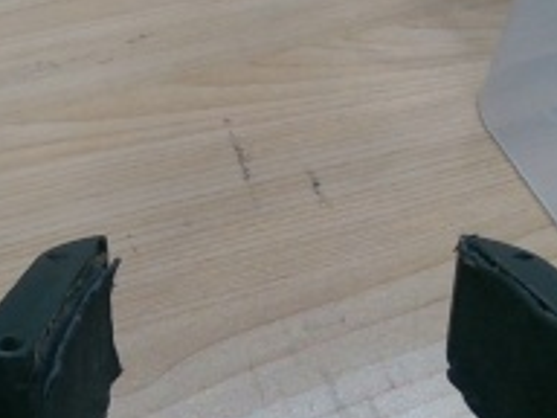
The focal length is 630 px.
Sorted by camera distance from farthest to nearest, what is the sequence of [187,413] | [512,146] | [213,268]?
1. [512,146]
2. [213,268]
3. [187,413]

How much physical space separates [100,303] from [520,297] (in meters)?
0.059

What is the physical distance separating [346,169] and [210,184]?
0.047 metres

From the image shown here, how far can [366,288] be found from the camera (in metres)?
0.193

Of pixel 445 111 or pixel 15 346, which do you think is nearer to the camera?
pixel 15 346

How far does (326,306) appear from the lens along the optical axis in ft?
0.619

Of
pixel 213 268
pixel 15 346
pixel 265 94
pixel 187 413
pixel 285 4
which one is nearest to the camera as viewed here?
pixel 15 346

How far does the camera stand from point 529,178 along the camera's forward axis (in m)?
0.214

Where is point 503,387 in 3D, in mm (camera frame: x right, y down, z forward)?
(31, 25, 90)

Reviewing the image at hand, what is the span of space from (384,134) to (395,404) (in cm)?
9.7

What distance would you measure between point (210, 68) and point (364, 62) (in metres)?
0.059

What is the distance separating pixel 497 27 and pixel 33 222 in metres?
0.193

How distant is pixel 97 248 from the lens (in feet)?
0.315

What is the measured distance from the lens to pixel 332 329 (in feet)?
0.606

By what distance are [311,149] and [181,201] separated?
0.050 metres

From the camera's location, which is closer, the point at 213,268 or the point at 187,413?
the point at 187,413

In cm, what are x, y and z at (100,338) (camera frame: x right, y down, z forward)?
(-2.7, 1.9, 9.1)

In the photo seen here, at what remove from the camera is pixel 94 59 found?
0.248 meters

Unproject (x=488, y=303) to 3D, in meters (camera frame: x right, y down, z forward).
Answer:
(0.030, 0.014, 0.094)

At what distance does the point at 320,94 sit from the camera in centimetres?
23.9

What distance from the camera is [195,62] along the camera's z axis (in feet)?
0.814

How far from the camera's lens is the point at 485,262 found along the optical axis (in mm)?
96

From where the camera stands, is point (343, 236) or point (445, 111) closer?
point (343, 236)
